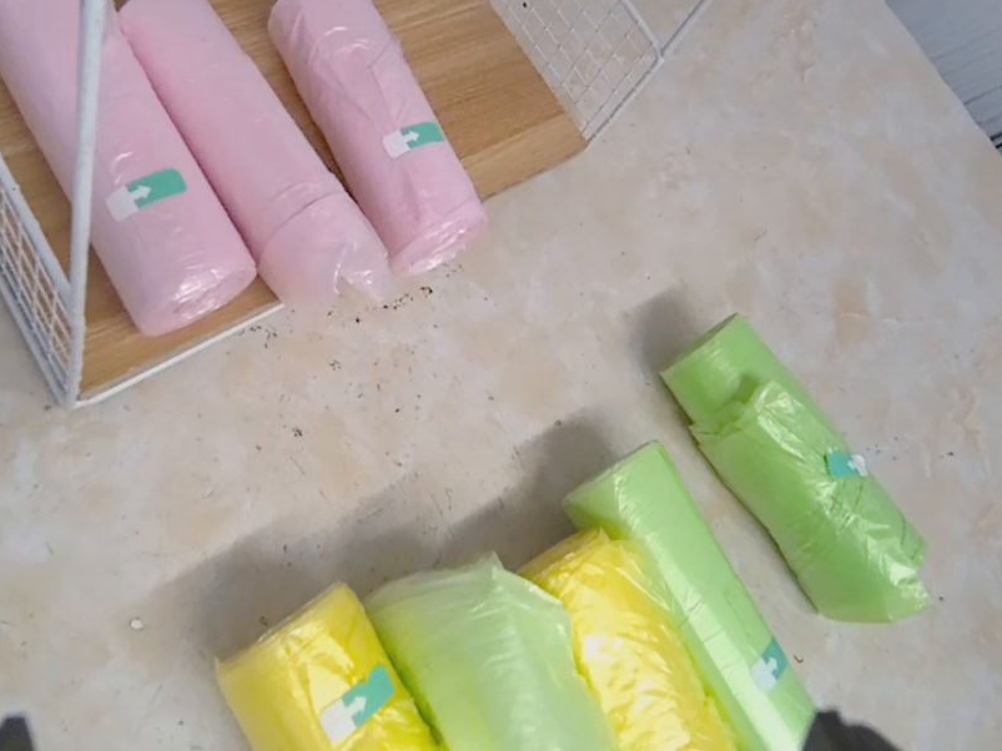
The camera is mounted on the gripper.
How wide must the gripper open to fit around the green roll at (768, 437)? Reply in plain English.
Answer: The real-world width of the green roll at (768, 437) is close to 5.1 centimeters.
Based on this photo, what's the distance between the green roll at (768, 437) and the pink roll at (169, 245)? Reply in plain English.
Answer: The Euclidean distance from the green roll at (768, 437) to the pink roll at (169, 245) measures 27.0 centimeters.
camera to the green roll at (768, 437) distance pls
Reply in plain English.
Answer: Along the camera's viewing axis, the green roll at (768, 437) is 37.5 centimeters out.
